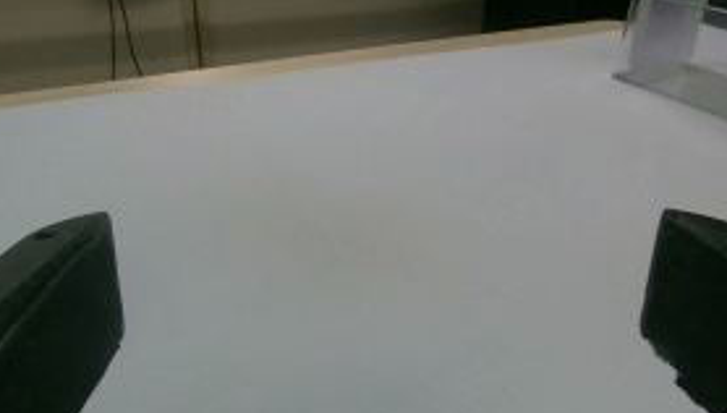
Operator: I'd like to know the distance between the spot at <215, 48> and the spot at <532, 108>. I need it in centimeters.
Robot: 126.4 centimeters
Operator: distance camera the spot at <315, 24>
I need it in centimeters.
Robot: 164.6 centimeters
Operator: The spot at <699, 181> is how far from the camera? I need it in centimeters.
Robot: 34.4 centimeters
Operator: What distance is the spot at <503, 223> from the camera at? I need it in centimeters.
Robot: 29.2 centimeters
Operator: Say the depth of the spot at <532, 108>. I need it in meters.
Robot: 0.426 meters
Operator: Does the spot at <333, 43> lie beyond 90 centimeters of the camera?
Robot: yes
